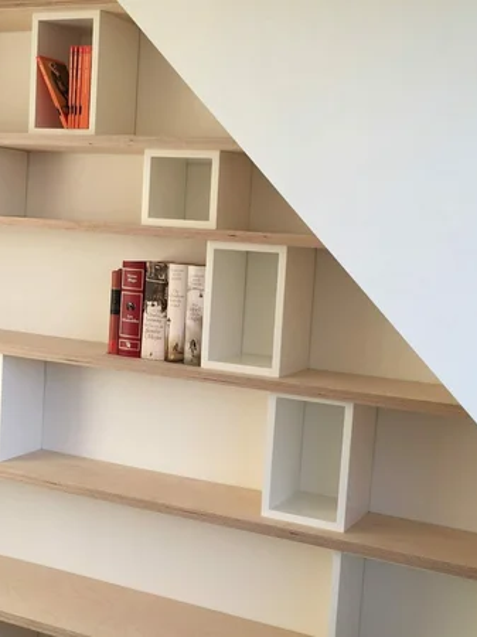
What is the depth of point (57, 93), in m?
2.760
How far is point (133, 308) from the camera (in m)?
2.660
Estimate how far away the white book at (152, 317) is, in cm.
262.5
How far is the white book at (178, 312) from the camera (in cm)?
259.2
